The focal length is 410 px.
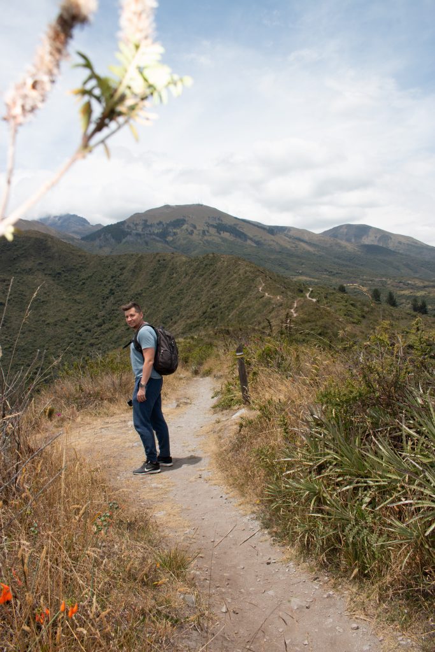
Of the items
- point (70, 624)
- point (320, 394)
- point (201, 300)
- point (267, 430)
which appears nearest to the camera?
point (70, 624)

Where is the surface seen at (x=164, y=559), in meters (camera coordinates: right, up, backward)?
(-0.34, -1.49, -2.60)

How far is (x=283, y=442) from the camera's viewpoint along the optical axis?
382cm

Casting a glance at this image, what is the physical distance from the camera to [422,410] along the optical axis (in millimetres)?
2746

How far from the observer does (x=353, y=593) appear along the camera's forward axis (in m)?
2.44

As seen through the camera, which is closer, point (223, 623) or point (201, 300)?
point (223, 623)

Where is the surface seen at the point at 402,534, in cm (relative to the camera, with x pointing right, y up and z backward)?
(108, -122, -239)

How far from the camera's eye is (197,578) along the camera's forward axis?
106 inches

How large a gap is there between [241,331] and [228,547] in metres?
8.66

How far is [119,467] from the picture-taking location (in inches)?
199

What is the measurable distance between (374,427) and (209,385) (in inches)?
306

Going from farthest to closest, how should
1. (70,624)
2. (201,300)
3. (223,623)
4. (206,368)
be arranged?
(201,300) > (206,368) > (223,623) > (70,624)

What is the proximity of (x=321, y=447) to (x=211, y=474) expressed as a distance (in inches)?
75.4

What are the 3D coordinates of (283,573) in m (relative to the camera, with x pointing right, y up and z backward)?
(0.46, -1.70, -2.80)

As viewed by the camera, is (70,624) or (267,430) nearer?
(70,624)

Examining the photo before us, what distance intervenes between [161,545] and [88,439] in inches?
147

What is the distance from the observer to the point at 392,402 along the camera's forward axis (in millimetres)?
3102

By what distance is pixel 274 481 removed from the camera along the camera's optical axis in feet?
11.6

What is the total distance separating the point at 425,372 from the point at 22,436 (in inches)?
120

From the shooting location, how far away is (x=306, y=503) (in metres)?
3.09

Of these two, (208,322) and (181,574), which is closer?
(181,574)

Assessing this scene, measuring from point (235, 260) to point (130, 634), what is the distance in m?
70.5

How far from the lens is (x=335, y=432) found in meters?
3.09
